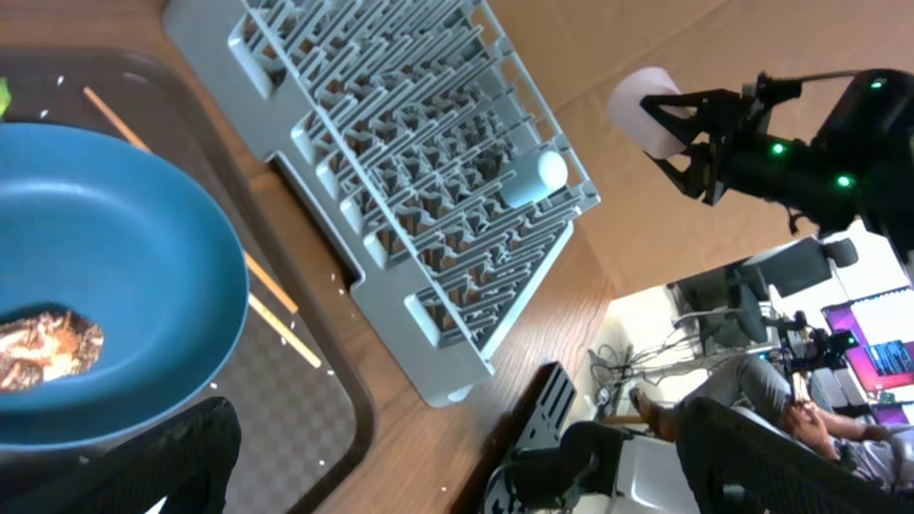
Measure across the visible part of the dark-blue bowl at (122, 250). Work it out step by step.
Real size ≈ 19.5 cm
Edges: (124, 143), (124, 433)
Apparent size = 433 - 143 = 290 px
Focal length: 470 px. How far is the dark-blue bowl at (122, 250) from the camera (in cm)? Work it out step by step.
Distance = focal length · real size / apparent size = 470 · 19.5 / 290 = 31.6 cm
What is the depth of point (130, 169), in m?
0.332
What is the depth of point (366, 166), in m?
0.537
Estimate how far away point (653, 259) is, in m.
0.923
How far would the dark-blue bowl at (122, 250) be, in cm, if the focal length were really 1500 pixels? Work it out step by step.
Distance = focal length · real size / apparent size = 1500 · 19.5 / 290 = 100.9 cm
